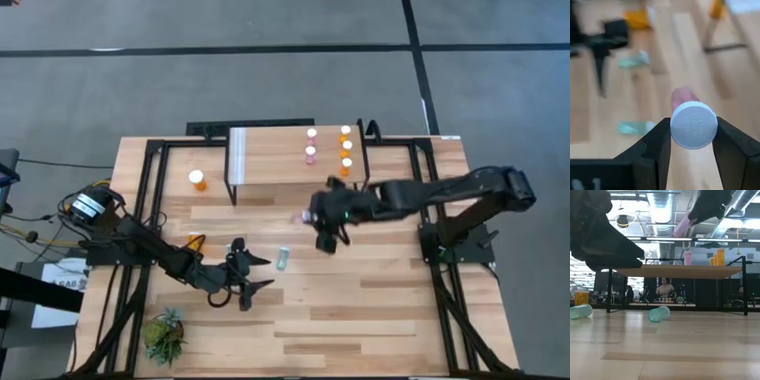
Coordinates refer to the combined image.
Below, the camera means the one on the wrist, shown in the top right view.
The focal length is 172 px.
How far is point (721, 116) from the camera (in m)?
0.344
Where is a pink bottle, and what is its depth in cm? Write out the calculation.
Location: (686, 114)
Endpoints: (671, 118), (716, 118)
Span in the image = 716 - 671 = 45 px
Actual span ≈ 2.5 cm
Distance from the camera = focal length * actual span / span in the image = 172 * 2.5 / 45 = 9.6 cm
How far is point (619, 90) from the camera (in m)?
0.356
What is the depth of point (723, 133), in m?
0.083
